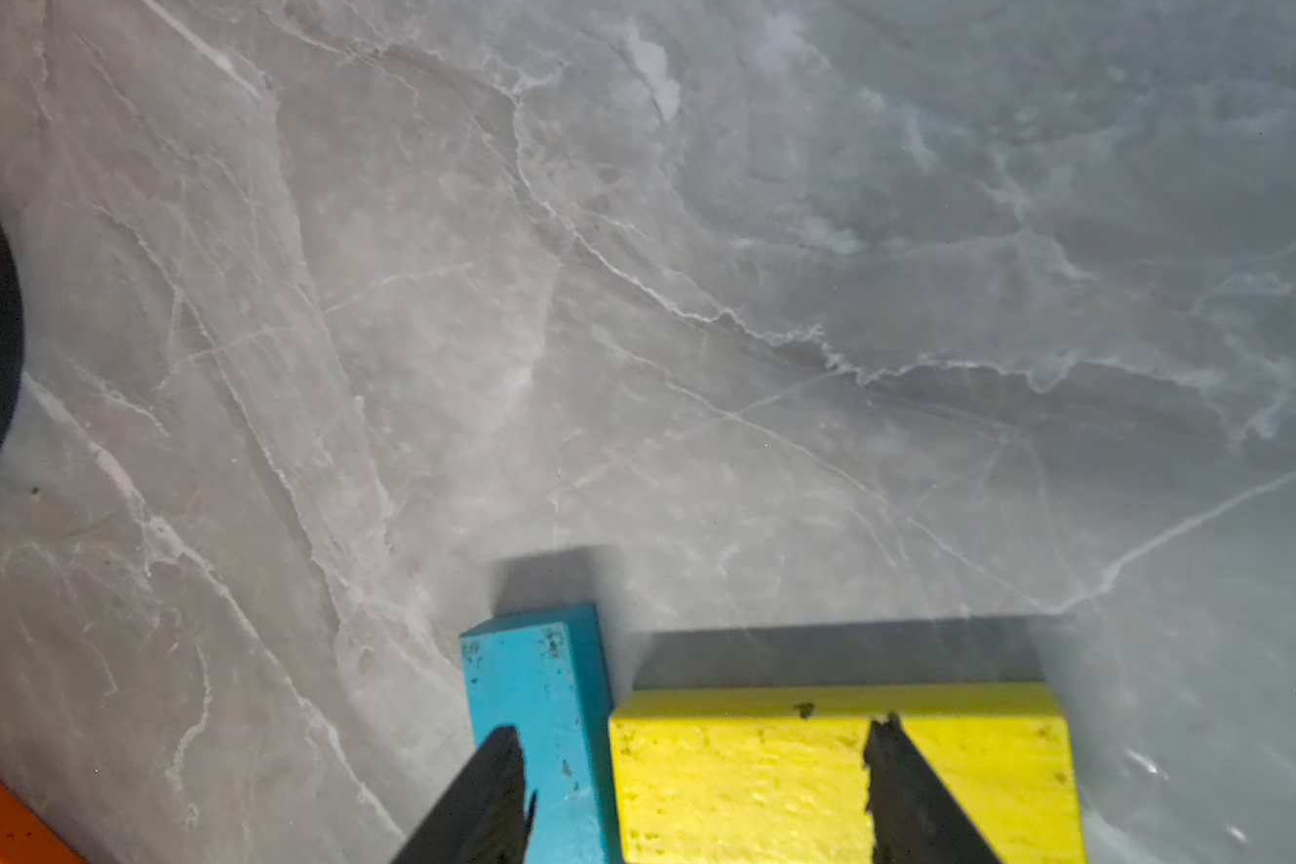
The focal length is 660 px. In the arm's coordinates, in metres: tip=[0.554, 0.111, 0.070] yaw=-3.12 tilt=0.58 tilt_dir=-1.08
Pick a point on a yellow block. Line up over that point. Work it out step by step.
Yellow block: at (740, 778)
Where the gripper would land: (771, 646)
Offset right in the image ≈ -0.003 m
Offset up in the image ≈ -0.021 m
Image right, in the arm's axes = (cos(yaw), sin(yaw)) = (cos(-3.12), sin(-3.12)) = (-1.000, -0.022)
Image up, in the arm's axes = (-sin(yaw), cos(yaw)) = (0.022, -1.000)
Move = offset right × image right + offset up × image up = -0.003 × (-1.000, -0.022) + (-0.021) × (0.022, -1.000) = (0.003, 0.021) m
Target = tip + move = (0.554, 0.111) + (0.003, 0.021) = (0.557, 0.132) m
Length of the move = √(0.003² + 0.021²) = 0.021 m
Lined up before moving (within 0.02 m)? 0.021 ≥ 0.02, so no
